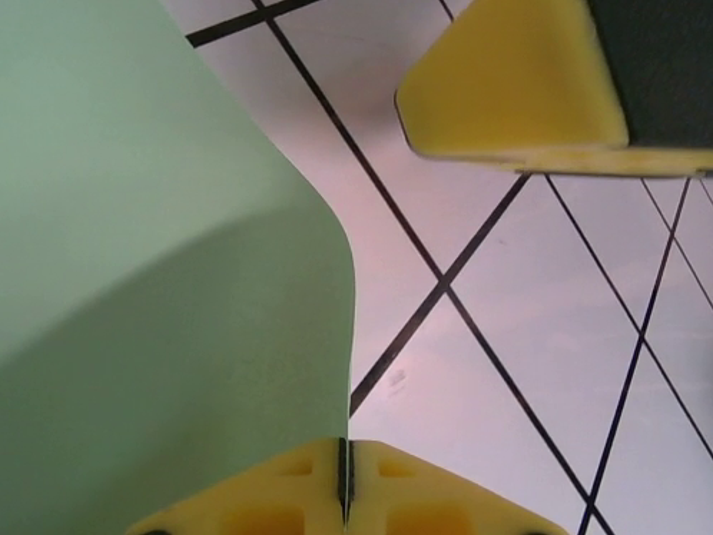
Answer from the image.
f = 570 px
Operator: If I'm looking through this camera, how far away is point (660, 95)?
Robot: Approx. 0.083 metres
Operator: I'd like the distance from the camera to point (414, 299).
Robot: Approx. 0.175 metres
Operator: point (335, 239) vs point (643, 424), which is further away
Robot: Point (643, 424)
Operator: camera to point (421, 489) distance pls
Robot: Approx. 0.074 metres
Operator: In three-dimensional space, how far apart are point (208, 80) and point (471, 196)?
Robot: Approx. 0.107 metres
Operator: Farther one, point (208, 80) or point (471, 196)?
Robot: Point (471, 196)
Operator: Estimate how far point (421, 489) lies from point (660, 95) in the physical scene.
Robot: Approx. 0.066 metres
